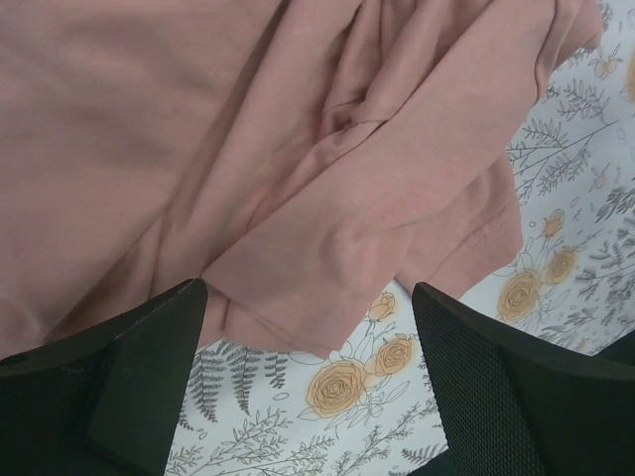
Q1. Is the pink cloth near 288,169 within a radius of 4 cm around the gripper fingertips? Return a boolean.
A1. false

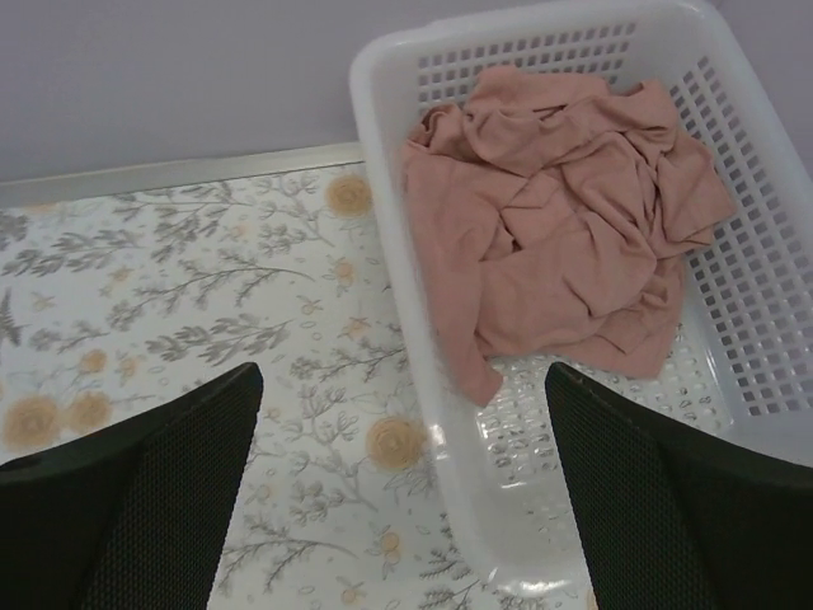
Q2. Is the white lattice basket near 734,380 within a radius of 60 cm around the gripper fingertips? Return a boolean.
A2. true

